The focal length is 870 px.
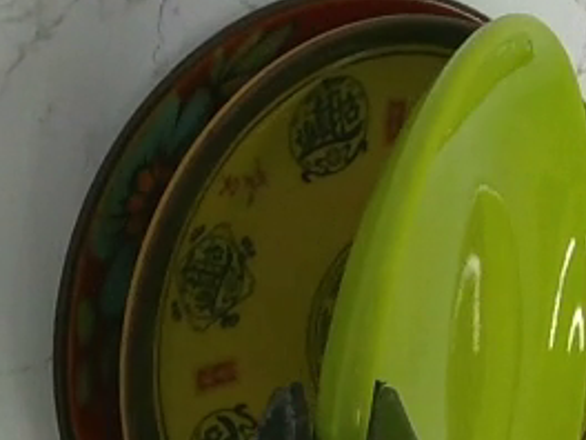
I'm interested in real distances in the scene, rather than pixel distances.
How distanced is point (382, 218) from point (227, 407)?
0.064 metres

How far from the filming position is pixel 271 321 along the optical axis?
17.5cm

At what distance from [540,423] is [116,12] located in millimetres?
133

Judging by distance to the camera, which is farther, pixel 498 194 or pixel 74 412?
pixel 498 194

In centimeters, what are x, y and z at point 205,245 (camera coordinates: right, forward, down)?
(-1.7, 16.9, 0.5)

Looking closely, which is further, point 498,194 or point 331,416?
point 498,194

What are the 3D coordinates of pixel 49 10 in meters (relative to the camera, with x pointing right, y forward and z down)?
(-0.048, 0.180, -0.041)

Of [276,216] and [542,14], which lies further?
[542,14]

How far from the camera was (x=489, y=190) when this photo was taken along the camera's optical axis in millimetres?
186

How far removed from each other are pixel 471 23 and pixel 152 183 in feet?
0.269

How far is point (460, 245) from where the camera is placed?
18.1cm

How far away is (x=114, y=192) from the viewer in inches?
6.62

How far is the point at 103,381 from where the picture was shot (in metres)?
0.162

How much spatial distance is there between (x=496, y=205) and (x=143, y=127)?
76 millimetres

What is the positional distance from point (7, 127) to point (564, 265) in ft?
0.416

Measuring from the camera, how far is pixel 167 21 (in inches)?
7.56

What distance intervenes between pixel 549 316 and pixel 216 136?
0.298 ft

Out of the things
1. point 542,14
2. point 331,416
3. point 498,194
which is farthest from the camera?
point 542,14

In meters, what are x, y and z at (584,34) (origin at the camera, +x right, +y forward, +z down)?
(0.086, 0.257, -0.054)

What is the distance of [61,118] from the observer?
18.1 cm

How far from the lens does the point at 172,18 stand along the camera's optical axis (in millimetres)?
192

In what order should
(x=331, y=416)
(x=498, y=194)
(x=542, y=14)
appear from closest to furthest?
(x=331, y=416) < (x=498, y=194) < (x=542, y=14)

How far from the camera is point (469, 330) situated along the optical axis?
0.614 feet
